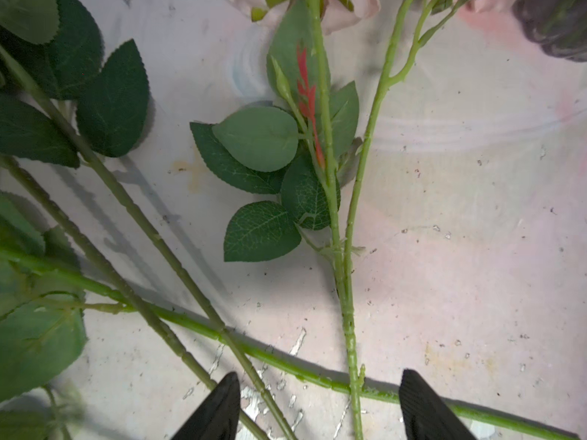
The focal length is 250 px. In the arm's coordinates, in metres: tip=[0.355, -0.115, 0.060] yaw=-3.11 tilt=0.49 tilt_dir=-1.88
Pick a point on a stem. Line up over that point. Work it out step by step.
Stem: at (30, 86)
Spot straight below the gripper: (306, 325)
Offset right in the picture ≈ -0.123 m
Offset up in the picture ≈ 0.112 m
Picture right, in the arm's axes = (cos(yaw), sin(yaw)) = (cos(-3.11), sin(-3.11)) = (-1.000, -0.032)
Picture up, in the arm's axes = (-sin(yaw), cos(yaw)) = (0.032, -1.000)
Move = offset right × picture right + offset up × picture up = -0.123 × (-1.000, -0.032) + 0.112 × (0.032, -1.000) = (0.127, -0.108) m
New position = tip + move = (0.355, -0.115) + (0.127, -0.108) = (0.482, -0.223) m
Distance to move = √(0.127² + (-0.108)²) = 0.167 m
Lined up to begin with (within 0.02 m)? 0.167 ≥ 0.02, so no
